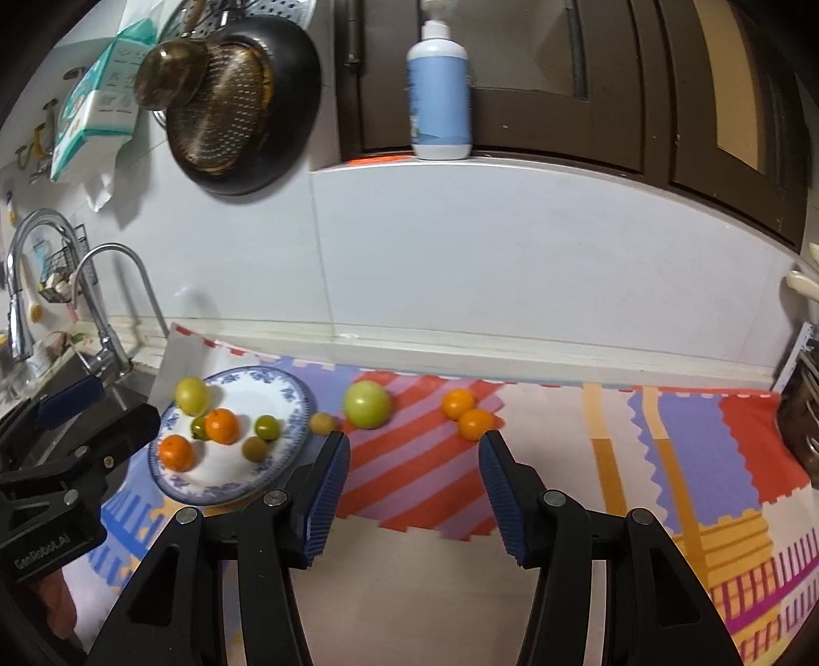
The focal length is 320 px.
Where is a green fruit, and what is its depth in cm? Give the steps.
Pixel: (368, 406)
Endpoints: (367, 380), (367, 429)
Apparent size = 429 - 380 = 49 px
Real size ~ 4.9 cm
Distance from the camera = focal length * real size / apparent size = 320 * 4.9 / 49 = 32.0 cm
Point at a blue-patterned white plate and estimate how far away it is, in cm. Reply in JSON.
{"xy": [251, 392], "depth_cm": 36.5}
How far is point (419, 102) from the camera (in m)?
0.227
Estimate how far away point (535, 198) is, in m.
0.253
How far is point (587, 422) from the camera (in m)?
0.305
